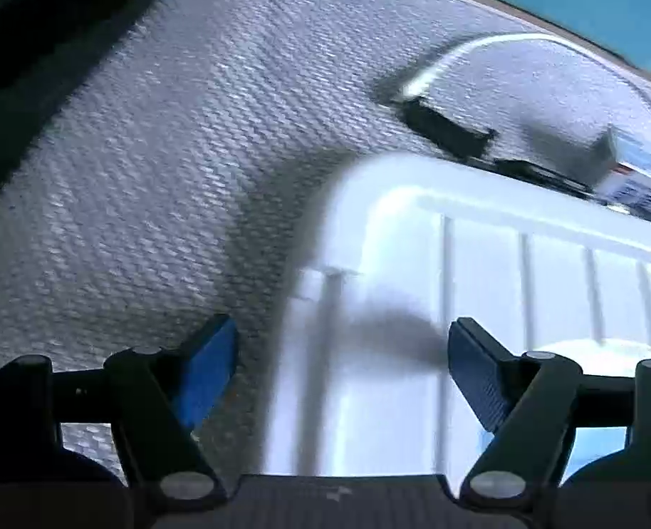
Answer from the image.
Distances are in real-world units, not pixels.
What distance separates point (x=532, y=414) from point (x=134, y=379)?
3 inches
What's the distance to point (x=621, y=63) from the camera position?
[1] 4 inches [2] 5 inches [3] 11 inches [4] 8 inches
3
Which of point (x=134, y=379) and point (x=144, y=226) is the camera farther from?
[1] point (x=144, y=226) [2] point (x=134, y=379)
1
